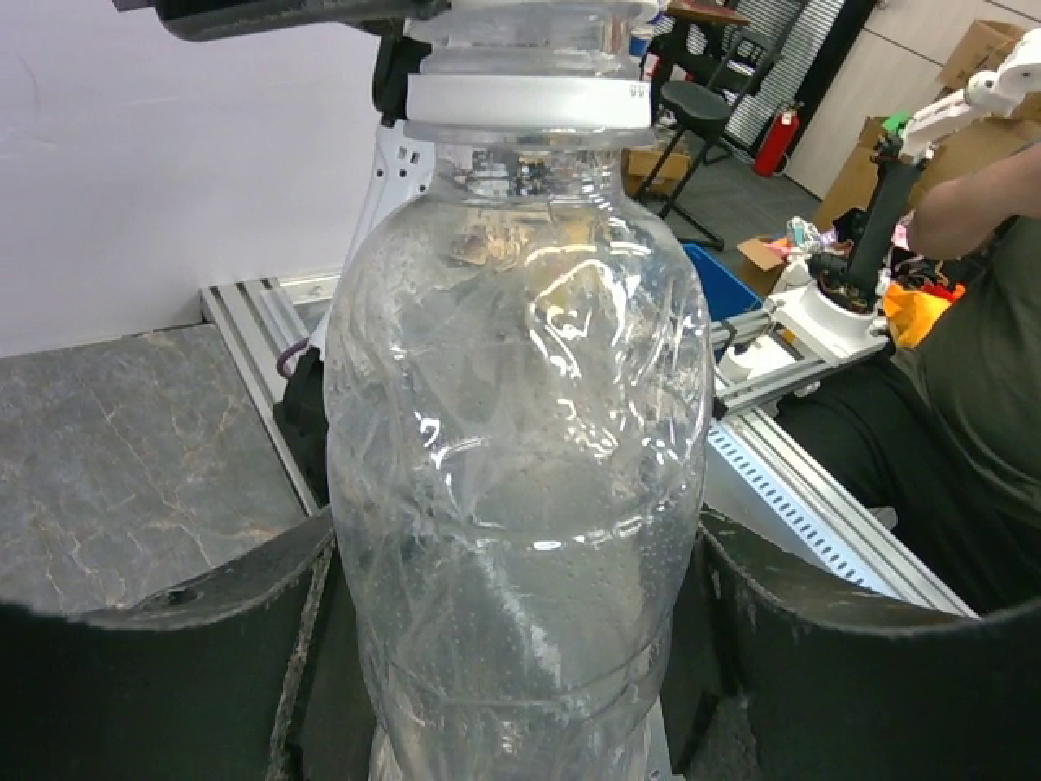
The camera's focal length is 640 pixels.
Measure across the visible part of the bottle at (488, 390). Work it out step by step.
Actual size ≈ 5.1 cm
Edge pixels: (326, 390), (711, 390)
Size in the image = 711 - 326 = 385 px
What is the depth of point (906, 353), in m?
1.039
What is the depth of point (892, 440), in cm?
94.2
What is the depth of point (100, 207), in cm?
62.1
